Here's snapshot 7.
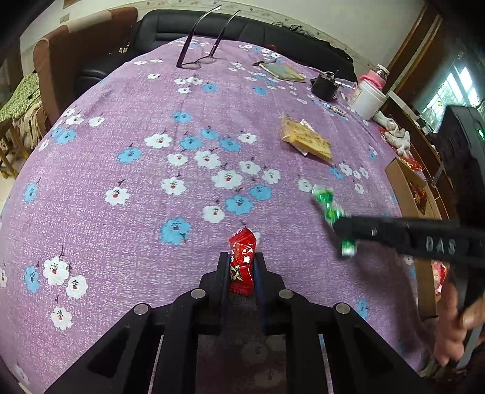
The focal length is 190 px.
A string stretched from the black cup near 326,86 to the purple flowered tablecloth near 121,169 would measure forty-five centimetres.
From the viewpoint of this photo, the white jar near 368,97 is thirty-five centimetres away.
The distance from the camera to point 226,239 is fourteen centimetres.
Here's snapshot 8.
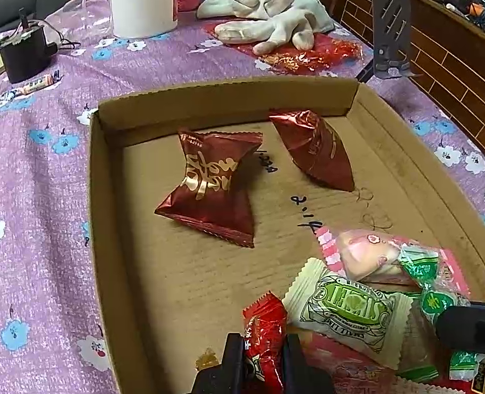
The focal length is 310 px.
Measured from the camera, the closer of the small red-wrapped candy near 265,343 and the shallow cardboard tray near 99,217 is the small red-wrapped candy.
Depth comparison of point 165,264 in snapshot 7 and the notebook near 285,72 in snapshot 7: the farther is the notebook near 285,72 in snapshot 7.
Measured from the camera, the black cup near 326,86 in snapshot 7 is thirty-three centimetres away.
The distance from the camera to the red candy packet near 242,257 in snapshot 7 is eleven centimetres.
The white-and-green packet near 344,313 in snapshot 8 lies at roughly eleven centimetres from the camera.
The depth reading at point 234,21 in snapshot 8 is thirty-five centimetres.
